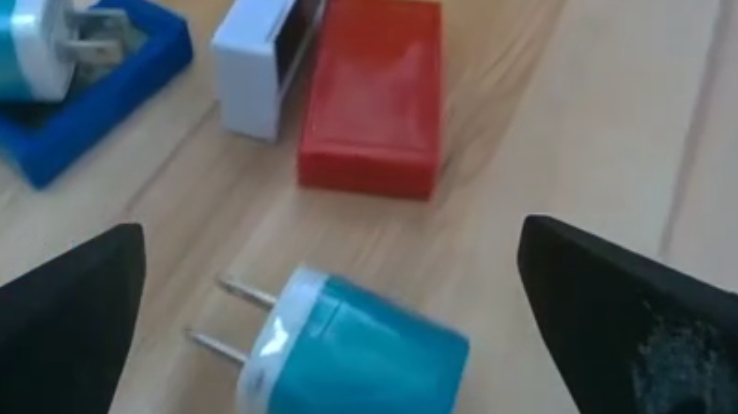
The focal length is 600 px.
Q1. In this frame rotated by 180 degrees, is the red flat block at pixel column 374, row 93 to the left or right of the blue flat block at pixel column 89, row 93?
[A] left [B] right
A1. [A]

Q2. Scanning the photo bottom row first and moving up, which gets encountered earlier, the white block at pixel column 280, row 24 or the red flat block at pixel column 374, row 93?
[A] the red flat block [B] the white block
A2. [A]

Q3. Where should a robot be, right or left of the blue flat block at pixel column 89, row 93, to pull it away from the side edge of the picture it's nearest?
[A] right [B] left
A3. [A]

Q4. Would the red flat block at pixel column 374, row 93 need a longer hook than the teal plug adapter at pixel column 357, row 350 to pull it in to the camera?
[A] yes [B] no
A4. [A]

